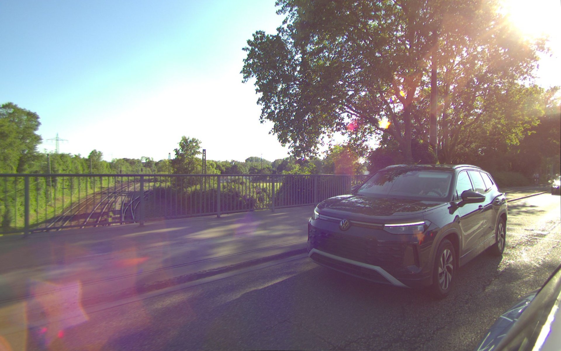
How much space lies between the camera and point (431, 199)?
4050 mm

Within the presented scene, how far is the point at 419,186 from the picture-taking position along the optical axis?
5.68 metres

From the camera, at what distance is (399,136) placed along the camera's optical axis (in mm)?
19522

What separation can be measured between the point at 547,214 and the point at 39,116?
70031mm

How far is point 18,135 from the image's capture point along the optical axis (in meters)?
48.8

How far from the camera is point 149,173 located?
699 centimetres

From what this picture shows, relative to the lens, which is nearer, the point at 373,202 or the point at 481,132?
the point at 373,202

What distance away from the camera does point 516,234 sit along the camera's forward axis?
710 centimetres

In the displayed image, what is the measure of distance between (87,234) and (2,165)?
25.3 metres

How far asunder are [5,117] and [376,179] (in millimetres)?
64561

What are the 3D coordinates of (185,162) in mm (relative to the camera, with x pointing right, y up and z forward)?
(-18880, 1945, 59975)

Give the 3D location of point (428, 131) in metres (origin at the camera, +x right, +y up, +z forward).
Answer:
(12.89, 3.32, 24.58)

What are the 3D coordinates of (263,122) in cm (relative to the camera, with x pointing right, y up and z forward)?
(-80, 279, 1681)

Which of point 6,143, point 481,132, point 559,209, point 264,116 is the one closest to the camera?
point 559,209

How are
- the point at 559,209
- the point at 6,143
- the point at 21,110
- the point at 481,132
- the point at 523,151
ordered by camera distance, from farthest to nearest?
the point at 21,110
the point at 6,143
the point at 523,151
the point at 481,132
the point at 559,209

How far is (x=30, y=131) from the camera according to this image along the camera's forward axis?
2056 inches

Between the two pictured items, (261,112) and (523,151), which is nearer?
(261,112)

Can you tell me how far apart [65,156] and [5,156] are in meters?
38.4

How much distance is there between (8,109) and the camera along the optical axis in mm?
49169

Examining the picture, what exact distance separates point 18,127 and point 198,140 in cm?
3102

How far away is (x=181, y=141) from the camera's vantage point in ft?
195

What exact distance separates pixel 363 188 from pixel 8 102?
65747 millimetres

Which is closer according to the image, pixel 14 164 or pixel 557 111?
pixel 557 111
